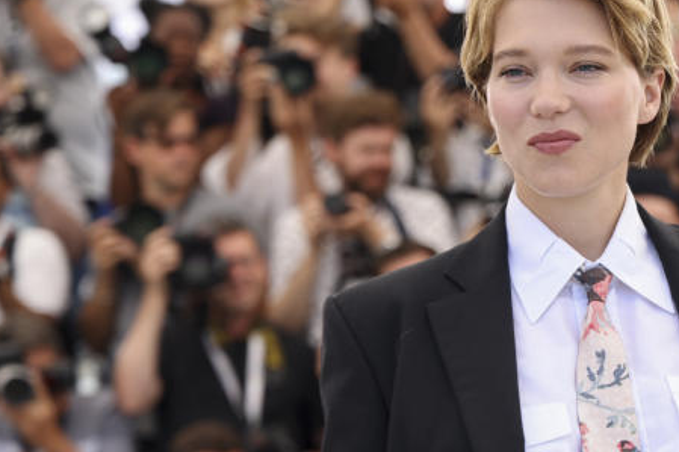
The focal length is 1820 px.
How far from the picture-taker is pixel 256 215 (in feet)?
13.5

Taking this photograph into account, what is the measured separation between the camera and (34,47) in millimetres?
4522

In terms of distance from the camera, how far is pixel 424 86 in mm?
4212

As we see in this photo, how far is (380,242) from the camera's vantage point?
3.85 m

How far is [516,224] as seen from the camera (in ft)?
4.39

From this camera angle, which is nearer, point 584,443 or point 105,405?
point 584,443

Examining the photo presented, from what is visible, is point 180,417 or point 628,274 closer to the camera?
point 628,274

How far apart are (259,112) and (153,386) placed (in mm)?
743

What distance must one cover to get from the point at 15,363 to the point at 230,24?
1079mm

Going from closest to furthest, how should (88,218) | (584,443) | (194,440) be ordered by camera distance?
(584,443) → (194,440) → (88,218)

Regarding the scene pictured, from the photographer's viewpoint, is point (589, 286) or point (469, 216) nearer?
point (589, 286)

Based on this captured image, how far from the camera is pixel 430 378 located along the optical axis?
1.28 m

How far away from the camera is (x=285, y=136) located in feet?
13.6

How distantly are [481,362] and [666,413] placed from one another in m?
0.14

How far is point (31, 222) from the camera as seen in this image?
420cm

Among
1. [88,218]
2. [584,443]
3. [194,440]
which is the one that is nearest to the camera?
[584,443]

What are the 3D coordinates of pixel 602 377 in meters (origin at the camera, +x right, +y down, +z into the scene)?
(0.18, 0.11, 1.26)

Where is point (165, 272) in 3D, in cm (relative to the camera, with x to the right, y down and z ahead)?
(-37, 10, 389)

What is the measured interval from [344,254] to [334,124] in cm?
32

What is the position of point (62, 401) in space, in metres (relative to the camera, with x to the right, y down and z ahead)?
(-0.58, 0.37, 3.90)

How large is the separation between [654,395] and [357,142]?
2.72 meters

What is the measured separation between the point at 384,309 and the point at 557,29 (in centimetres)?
24

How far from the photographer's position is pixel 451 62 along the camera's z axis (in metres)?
4.23
